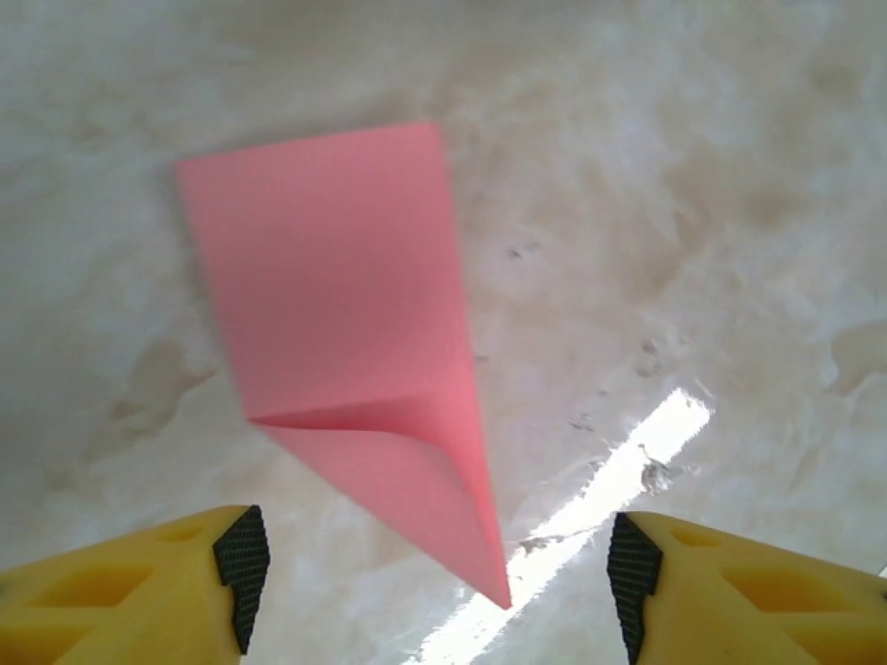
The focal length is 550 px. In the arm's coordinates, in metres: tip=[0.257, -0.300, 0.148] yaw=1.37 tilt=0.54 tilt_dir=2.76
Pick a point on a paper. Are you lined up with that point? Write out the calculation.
Paper: at (325, 234)
Where the gripper would land: (402, 444)
Error right in the image ≈ -0.034 m
Error up in the image ≈ 0.086 m
Image right, in the arm's axes = (cos(yaw), sin(yaw)) = (cos(1.37), sin(1.37)) = (0.199, 0.980)
Image up, in the arm's axes = (-sin(yaw), cos(yaw)) = (-0.980, 0.199)
Move = error right × image right + error up × image up = -0.034 × (0.199, 0.980) + 0.086 × (-0.980, 0.199) = (-0.091, -0.016) m
New position = tip + move = (0.257, -0.300) + (-0.091, -0.016) = (0.166, -0.316) m
Length of the move = √((-0.091)² + (-0.016)²) = 0.092 m
Lined up (within 0.02 m)? 0.092 ≥ 0.02, so no
